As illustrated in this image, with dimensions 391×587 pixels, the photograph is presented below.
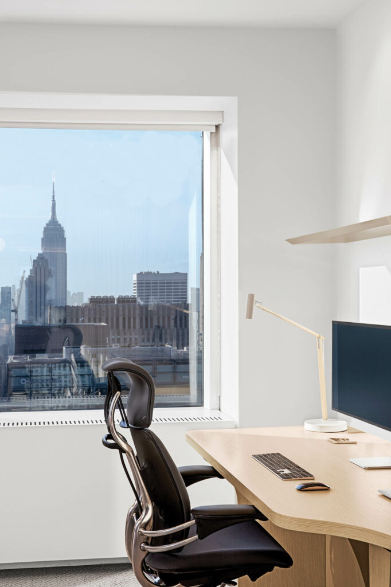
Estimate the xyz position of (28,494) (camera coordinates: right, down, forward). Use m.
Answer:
(-0.85, 1.02, 3.03)

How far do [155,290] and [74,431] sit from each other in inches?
38.3

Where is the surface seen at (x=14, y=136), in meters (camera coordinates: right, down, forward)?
(-1.05, -0.91, 3.46)

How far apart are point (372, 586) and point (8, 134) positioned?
2.95 metres

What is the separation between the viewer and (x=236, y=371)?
3.18 m

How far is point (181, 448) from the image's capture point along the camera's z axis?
3.15 m

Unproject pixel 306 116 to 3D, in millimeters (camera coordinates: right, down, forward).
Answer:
(597, -955, 3205)

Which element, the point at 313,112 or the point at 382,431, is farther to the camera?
the point at 313,112

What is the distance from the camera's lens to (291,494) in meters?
1.85

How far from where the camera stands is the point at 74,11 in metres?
2.91

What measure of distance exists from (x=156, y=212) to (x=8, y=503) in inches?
70.9

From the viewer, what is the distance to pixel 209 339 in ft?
11.7

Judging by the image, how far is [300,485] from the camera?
1.89 metres

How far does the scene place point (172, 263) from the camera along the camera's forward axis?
3.61m

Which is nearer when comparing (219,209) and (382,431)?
(382,431)

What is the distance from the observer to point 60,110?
133 inches

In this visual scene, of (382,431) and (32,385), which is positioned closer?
(382,431)

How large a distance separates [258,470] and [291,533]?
562 millimetres

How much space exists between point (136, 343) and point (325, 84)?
1807 mm

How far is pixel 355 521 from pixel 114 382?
2.75 ft

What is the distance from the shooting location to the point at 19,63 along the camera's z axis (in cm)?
304
